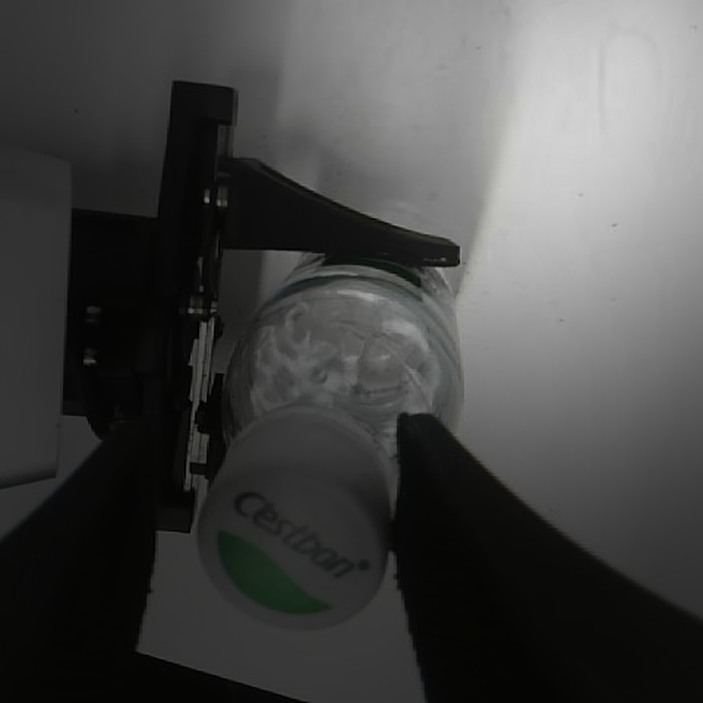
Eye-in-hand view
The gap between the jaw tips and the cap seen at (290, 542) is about 1.4 centimetres.
